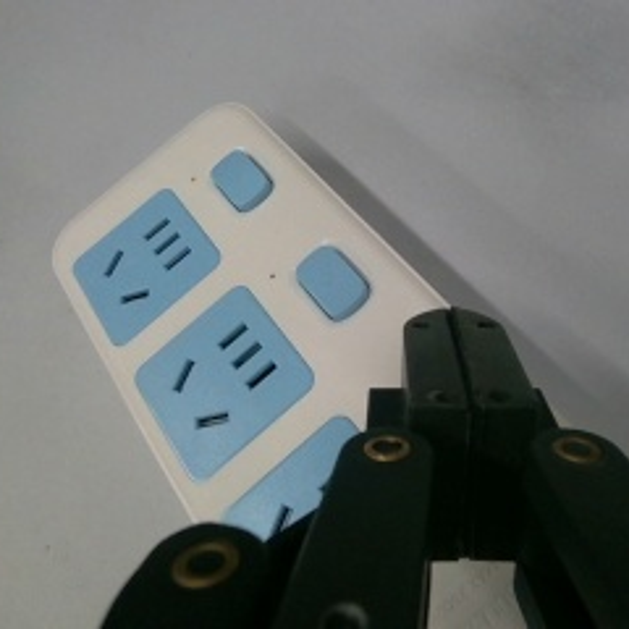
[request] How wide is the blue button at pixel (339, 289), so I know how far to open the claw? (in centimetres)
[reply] 1.2 cm
